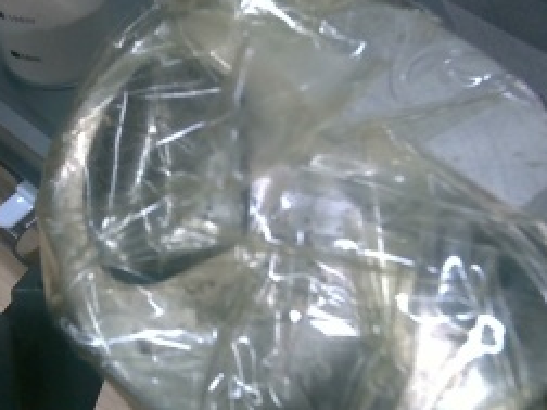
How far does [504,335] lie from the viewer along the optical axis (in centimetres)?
7.0

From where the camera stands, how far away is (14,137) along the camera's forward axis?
0.180 metres

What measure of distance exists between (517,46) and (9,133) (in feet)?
5.389

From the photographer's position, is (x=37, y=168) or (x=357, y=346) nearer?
(x=357, y=346)

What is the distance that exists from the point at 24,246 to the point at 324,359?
18.8 cm

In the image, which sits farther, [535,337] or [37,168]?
[37,168]

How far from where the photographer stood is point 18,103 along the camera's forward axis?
209 mm

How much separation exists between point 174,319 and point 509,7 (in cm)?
185.6

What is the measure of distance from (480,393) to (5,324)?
0.069 meters

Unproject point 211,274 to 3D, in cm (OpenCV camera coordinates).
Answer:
(-0.9, 1.1, 7.1)

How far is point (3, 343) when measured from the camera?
0.208 feet

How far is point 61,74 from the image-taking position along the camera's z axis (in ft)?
0.682

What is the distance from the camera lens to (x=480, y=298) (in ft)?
0.237

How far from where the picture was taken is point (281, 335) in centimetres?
6.6

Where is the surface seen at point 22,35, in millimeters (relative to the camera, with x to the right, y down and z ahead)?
(-106, -71, 188)

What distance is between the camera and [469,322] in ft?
0.231
